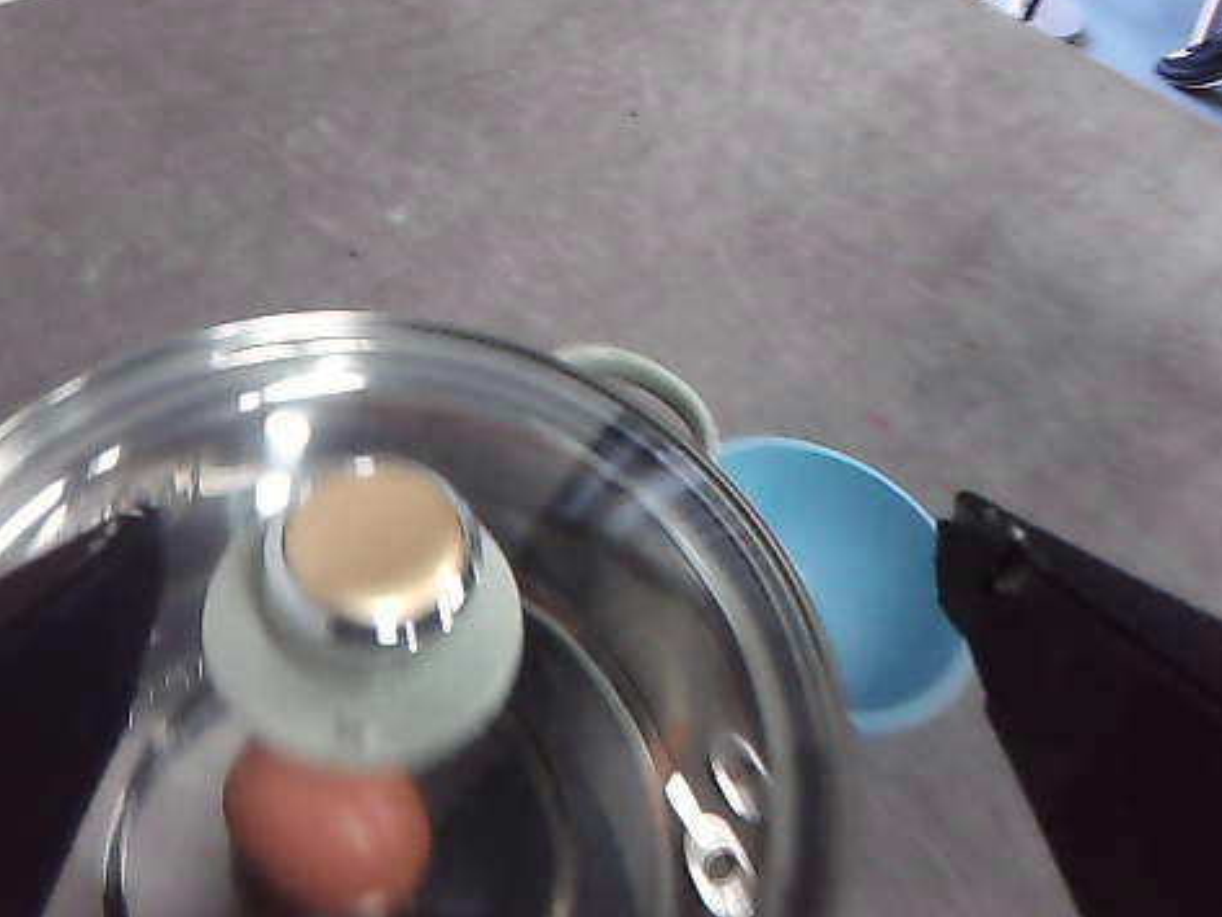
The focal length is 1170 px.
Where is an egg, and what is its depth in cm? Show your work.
Pixel: (337, 840)
Edges: (227, 816), (428, 854)
Size in the image = √((428 - 227)² + (854 - 816)²) = 205 px
Physical size ≈ 5.5 cm
Depth = focal length · physical size / size in the image = 1170 · 5.5 / 205 = 31.4 cm
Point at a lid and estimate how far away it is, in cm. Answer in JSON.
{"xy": [376, 480], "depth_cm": 26.2}
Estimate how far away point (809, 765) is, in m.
0.299
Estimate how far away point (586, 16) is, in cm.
80.1
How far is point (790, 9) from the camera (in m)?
0.857
